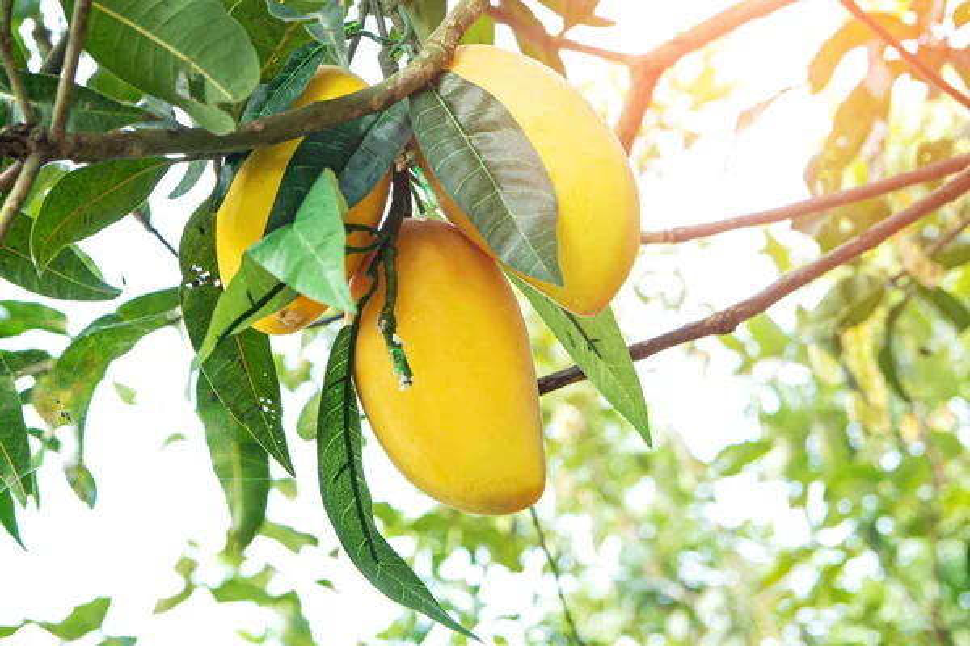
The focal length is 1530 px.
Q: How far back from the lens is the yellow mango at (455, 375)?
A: 646 mm
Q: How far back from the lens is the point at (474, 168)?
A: 609 mm
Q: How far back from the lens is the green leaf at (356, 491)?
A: 688 mm
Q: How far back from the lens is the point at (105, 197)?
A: 669 mm
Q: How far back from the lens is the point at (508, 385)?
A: 660 mm
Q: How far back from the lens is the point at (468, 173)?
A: 609 mm
